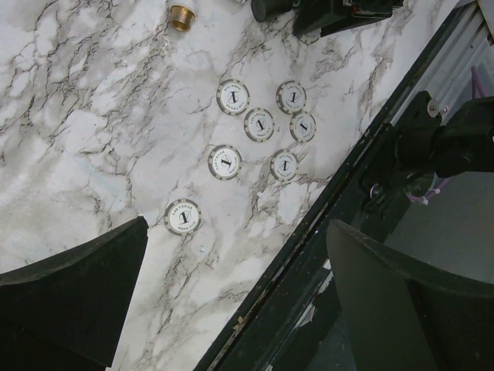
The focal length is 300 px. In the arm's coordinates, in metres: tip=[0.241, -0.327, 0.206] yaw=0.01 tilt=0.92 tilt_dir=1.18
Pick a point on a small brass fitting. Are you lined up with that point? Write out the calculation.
Small brass fitting: at (182, 17)
Where the gripper would land if it went straight down: (161, 199)
Gap right in the image ≈ 0.016 m
Gap up in the image ≈ 0.176 m
Image right, in the arm's axes = (cos(yaw), sin(yaw)) = (cos(0.01), sin(0.01)) = (1.000, 0.010)
Image up, in the arm's axes = (-sin(yaw), cos(yaw)) = (-0.010, 1.000)
Move = gap right × image right + gap up × image up = 0.016 × (1.000, 0.010) + 0.176 × (-0.010, 1.000) = (0.014, 0.176) m
Goal = tip + move = (0.241, -0.327) + (0.014, 0.176) = (0.255, -0.151) m
Length of the move = √(0.014² + 0.176²) = 0.177 m
Lined up (within 0.02 m)? 0.177 ≥ 0.02, so no
